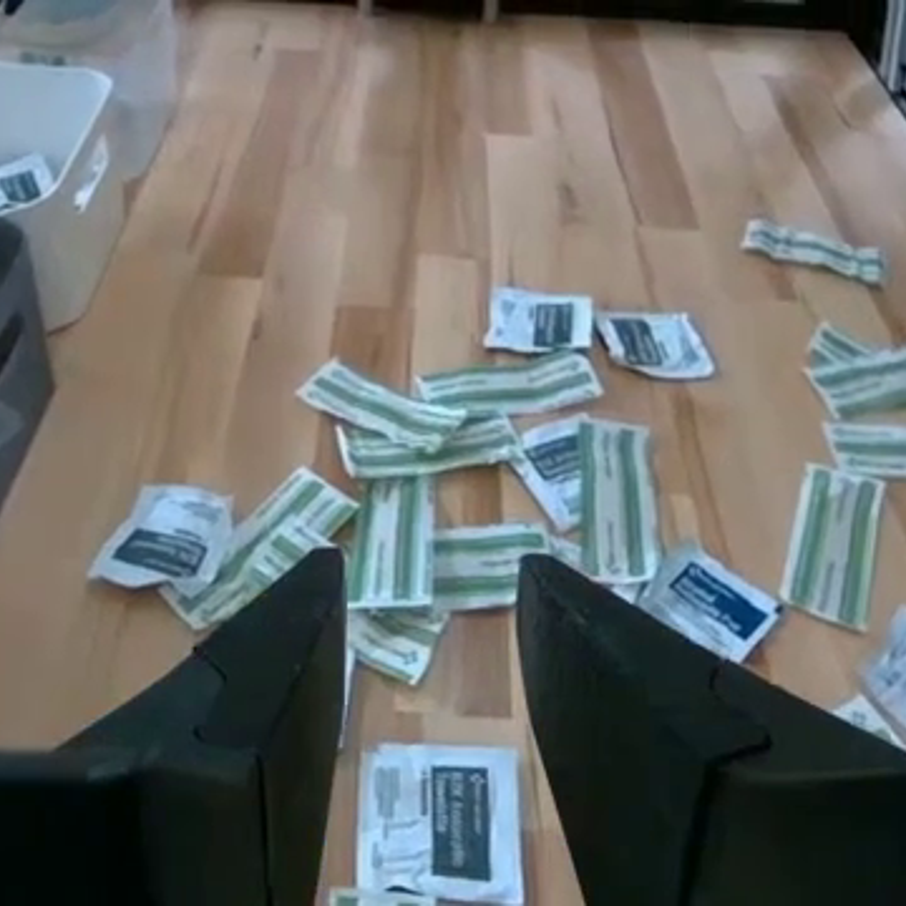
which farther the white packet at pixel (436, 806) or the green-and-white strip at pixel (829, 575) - The green-and-white strip.
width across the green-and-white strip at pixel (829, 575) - 36 millimeters.
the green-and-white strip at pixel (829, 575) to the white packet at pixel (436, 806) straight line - 198 millimeters.
